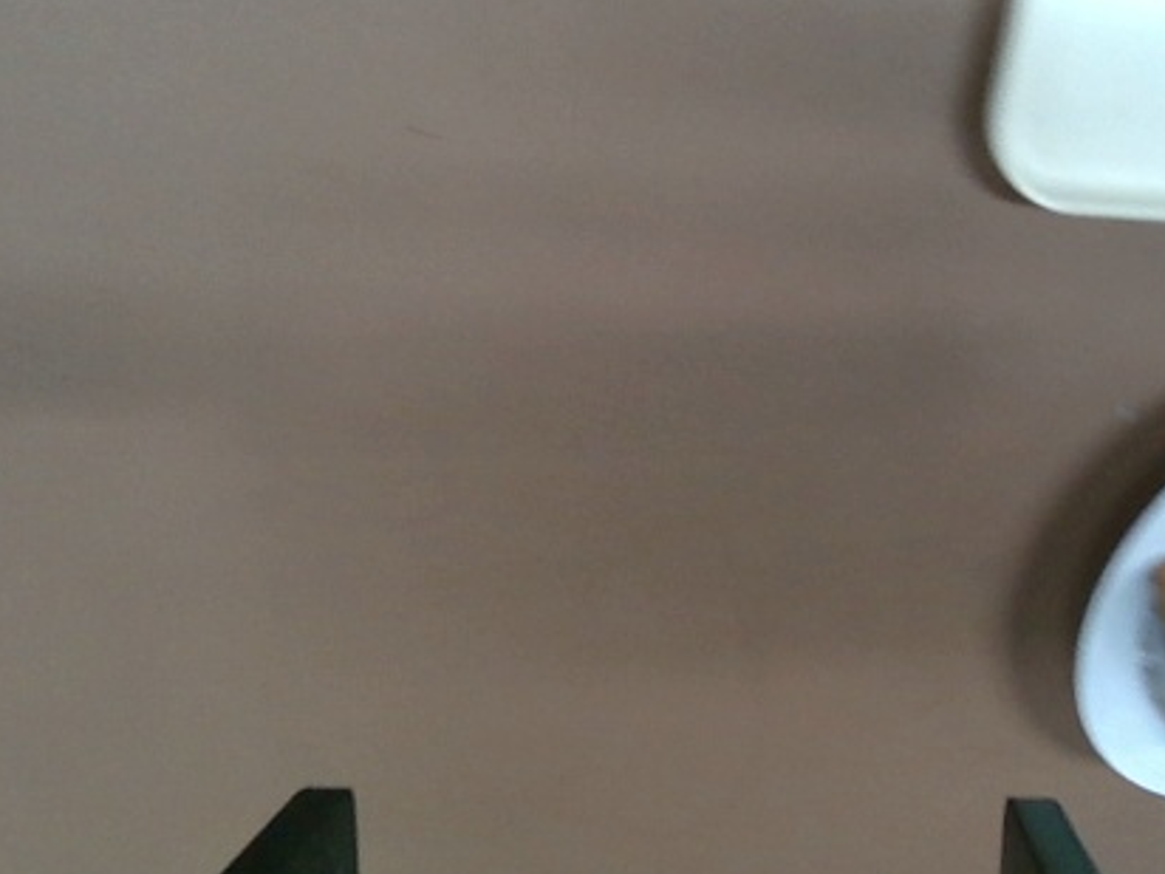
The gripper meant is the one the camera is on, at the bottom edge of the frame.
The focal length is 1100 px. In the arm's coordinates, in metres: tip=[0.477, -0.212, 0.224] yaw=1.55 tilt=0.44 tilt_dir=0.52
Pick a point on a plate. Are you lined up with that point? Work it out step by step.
Plate: at (1126, 728)
Where the gripper would land: (551, 332)
Offset right in the image ≈ 0.227 m
Offset up in the image ≈ -0.199 m
Image right, in the arm's axes = (cos(yaw), sin(yaw)) = (cos(1.55), sin(1.55)) = (0.021, 1.000)
Image up, in the arm's axes = (-sin(yaw), cos(yaw)) = (-1.000, 0.021)
Move = offset right · image right + offset up · image up = 0.227 · (0.021, 1.000) + (-0.199) · (-1.000, 0.021) = (0.204, 0.223) m
New position = tip + move = (0.477, -0.212) + (0.204, 0.223) = (0.681, 0.011) m
Length of the move = √(0.204² + 0.223²) = 0.302 m
Lined up (within 0.02 m)? 0.302 ≥ 0.02, so no
